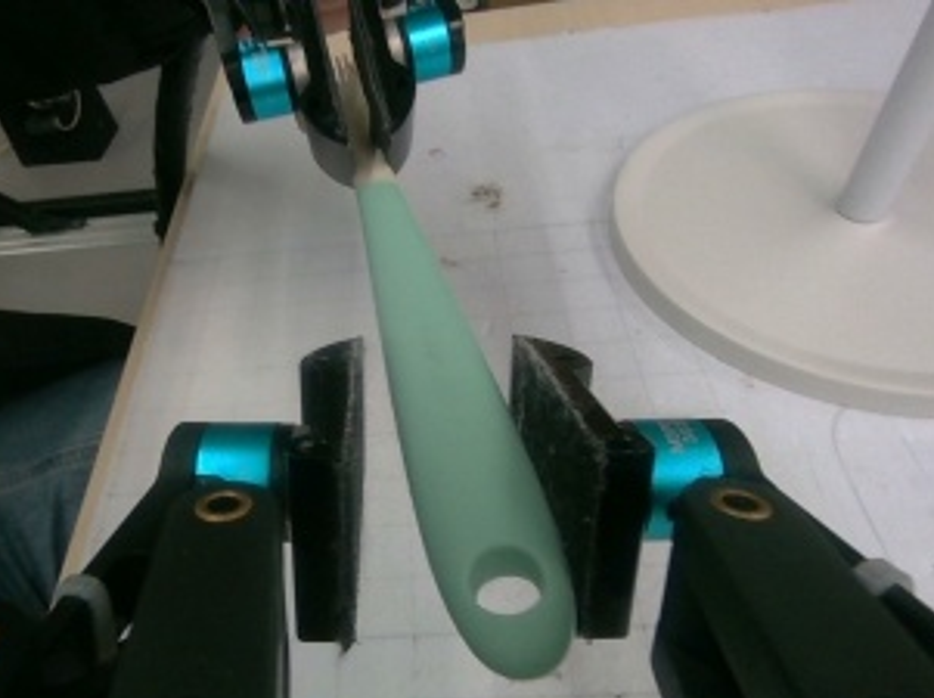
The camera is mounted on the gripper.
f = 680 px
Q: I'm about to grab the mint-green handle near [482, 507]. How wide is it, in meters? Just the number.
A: 0.015
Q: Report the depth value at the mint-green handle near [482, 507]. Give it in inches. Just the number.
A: 3.1
